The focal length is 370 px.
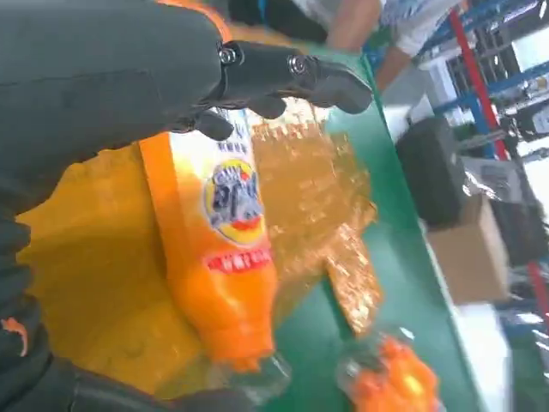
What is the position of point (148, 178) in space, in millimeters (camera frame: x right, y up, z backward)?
(-90, 19, -269)

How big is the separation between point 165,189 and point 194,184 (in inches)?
0.88

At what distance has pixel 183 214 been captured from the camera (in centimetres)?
24.9

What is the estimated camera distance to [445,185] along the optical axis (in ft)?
2.684

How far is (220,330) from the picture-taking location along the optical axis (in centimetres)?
25.1

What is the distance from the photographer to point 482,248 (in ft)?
2.725

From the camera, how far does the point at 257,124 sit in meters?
0.431

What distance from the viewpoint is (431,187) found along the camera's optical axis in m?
0.832

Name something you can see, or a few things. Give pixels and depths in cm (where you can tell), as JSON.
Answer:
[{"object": "yellow sheet", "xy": [92, 257]}, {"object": "orange bottle", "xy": [218, 249], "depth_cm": 25.0}]

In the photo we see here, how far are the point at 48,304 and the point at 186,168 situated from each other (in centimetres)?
11.6

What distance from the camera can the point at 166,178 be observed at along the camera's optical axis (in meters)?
0.256

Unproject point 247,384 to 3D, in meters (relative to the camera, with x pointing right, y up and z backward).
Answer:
(-0.019, -0.124, -0.253)

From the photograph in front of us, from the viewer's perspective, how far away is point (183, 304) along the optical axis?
10.07 inches

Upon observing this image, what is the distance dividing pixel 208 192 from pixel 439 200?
71.8 centimetres
